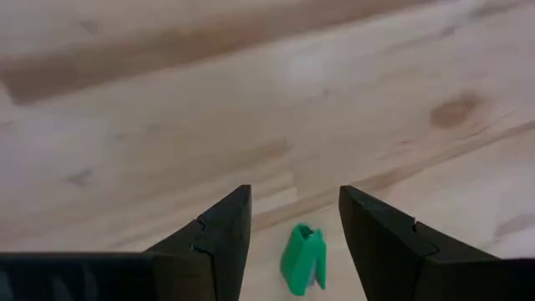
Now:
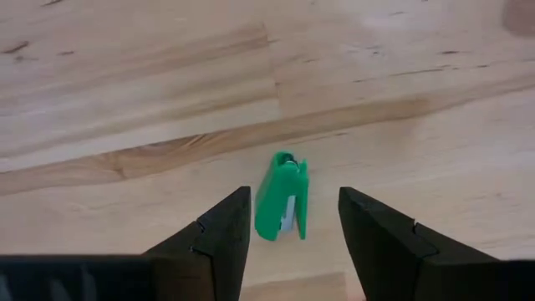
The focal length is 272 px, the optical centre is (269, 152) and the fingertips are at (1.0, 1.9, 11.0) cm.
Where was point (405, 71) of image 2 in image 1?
[378, 157]
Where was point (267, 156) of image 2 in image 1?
[289, 229]
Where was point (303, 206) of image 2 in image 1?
[322, 264]
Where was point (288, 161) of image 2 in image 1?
[310, 234]
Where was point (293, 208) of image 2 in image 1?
[315, 266]
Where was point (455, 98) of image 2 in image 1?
[411, 169]
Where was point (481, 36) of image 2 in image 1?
[419, 131]
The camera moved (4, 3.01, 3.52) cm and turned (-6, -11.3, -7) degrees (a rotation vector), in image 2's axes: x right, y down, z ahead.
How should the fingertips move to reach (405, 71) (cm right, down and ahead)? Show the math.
Match in image 1: (378, 157)
Lens distortion: small
With the camera's turn undone = (378, 157) rotated by (6, 11.3, 7) degrees = (447, 146)
Parallax in y = 146 - 71 = 75 px
Pixels from centre = 146 - 152 = -6 px
Depth = (focal length · move down - pixels from centre · move ahead) / parallax = (272 · 3.01 - (-6) · 3.52) / 75 = (818.72 - (-21.12)) / 75 = 839.84 / 75 = 11.2 cm
Right of the camera = (x - centre x) · depth / focal length = (405 - 269) · 11.2 / 272 = 5.6 cm
Down from the camera = (y - centre y) · depth / focal length = (71 - 152) · 11.2 / 272 = -3.3 cm
Offset = (right, down, depth) - fingertips = (5.6, -3.3, 11.2) - (1.0, 1.9, 11.0) = (4.6, -5.2, 0.2) cm
Between the fingers? no
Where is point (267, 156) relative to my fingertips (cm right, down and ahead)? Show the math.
Match in image 1: (289, 229)
Lens distortion: small
With the camera's turn undone = (289, 229) rotated by (6, 11.3, 7) degrees = (335, 206)
Parallax in x = 335 - 267 = 68 px
Pixels from centre = 335 - 269 = 66 px
Depth = (focal length · move right - pixels from centre · move ahead) / parallax = (272 · 4 - 66 · 3.52) / 68 = (1088 - 232.32) / 68 = 855.68 / 68 = 12.6 cm
Right of the camera = (x - centre x) · depth / focal length = (267 - 269) · 12.6 / 272 = -0.1 cm
Down from the camera = (y - centre y) · depth / focal length = (156 - 152) · 12.6 / 272 = 0.2 cm
Offset = (right, down, depth) - fingertips = (-0.1, 0.2, 12.6) - (1.0, 1.9, 11.0) = (-1.1, -1.7, 1.6) cm
Between the fingers? no
